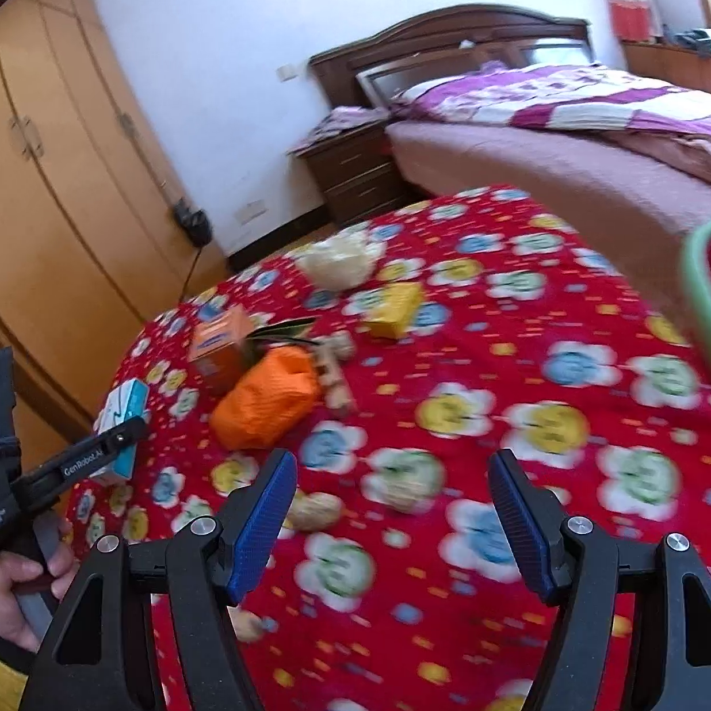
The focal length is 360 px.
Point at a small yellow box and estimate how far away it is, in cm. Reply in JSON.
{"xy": [392, 317], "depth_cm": 23.3}
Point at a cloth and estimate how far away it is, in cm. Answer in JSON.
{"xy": [532, 351], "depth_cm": 19.4}
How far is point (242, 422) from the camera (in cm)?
19.2
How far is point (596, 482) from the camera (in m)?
0.13
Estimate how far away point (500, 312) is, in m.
0.23
